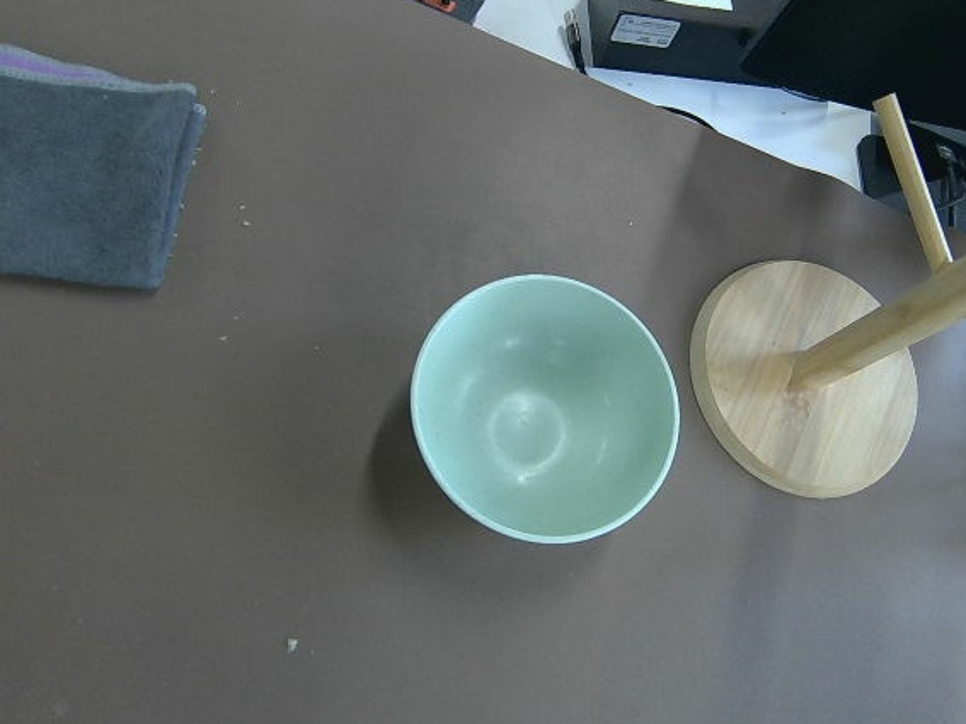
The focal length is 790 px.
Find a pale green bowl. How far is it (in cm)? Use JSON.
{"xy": [542, 397], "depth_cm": 42.9}
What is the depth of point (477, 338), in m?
0.406
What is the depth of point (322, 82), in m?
0.477
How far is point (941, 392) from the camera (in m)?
0.511
